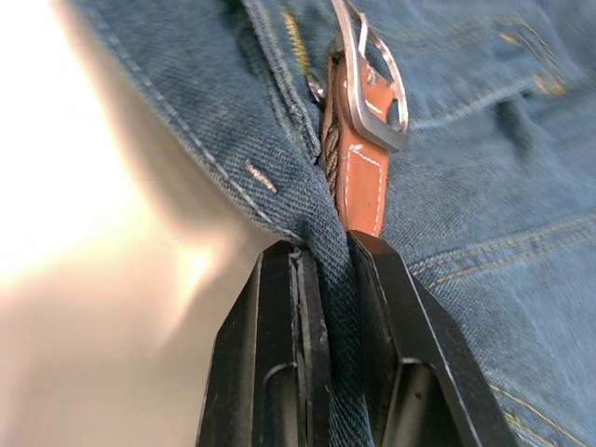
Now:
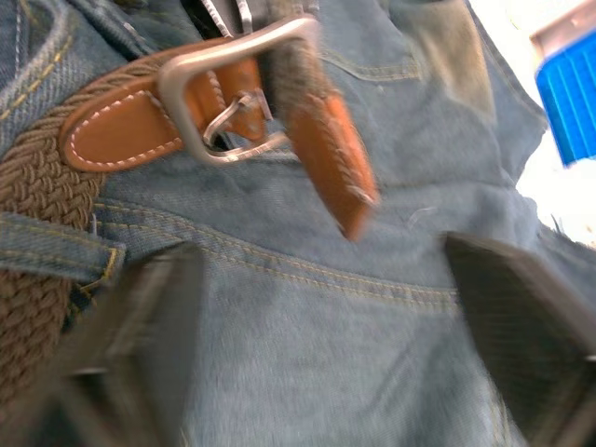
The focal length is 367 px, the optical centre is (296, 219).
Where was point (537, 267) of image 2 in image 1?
on the gripper
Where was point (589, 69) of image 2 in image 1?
out of view
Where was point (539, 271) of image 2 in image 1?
on the gripper
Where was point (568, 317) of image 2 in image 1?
on the gripper
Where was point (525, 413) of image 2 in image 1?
on the gripper
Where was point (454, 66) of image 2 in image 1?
out of view
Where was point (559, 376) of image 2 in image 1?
on the gripper
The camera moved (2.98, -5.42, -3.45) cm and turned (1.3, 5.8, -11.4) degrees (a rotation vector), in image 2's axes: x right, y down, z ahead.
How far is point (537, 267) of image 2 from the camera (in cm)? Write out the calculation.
In image 1: it moves with the camera, so can't triangulate
Depth ≈ 7.1 cm
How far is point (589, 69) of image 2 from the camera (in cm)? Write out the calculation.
In image 1: out of view, so can't triangulate
Depth ≈ 38.3 cm
